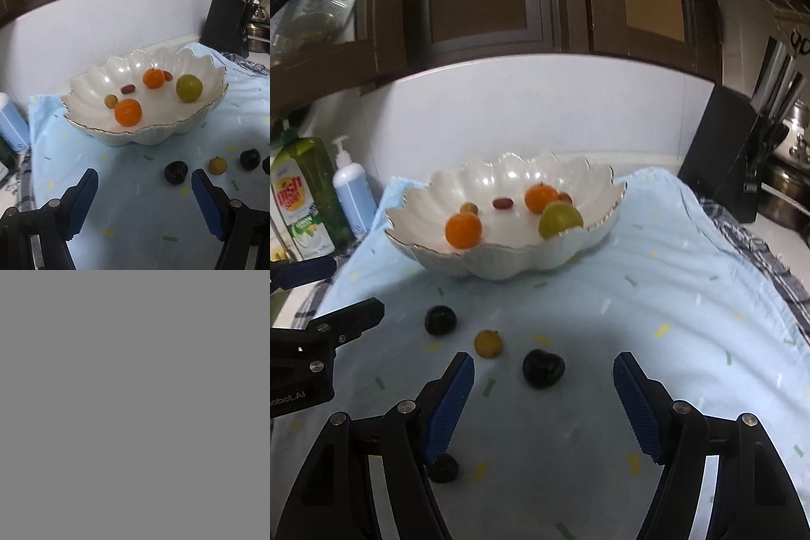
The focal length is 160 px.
[request] In the actual world, the dark plum at (176,172) is how far from the black knife block at (225,22)?
a) 468 mm
b) 328 mm
[reply] a
[request] In the actual world, the small yellow-orange fruit at (217,165) is how far from the white scalloped bowl at (82,97)?
a) 2543 mm
b) 263 mm
c) 560 mm
d) 1194 mm
[reply] b
[request] In the actual world, the light blue cloth at (135,213) is how far from the green fruit at (189,88)?
a) 685 mm
b) 375 mm
c) 112 mm
d) 205 mm
[reply] d
[request] In the actual world, the surface at (218,205) is how far from the blue pump bottle at (5,118)?
a) 1222 mm
b) 320 mm
c) 164 mm
d) 626 mm
[reply] b
[request] In the actual world, the surface at (28,100) is how far from the surface at (56,255)?
a) 352 mm
b) 731 mm
[reply] a
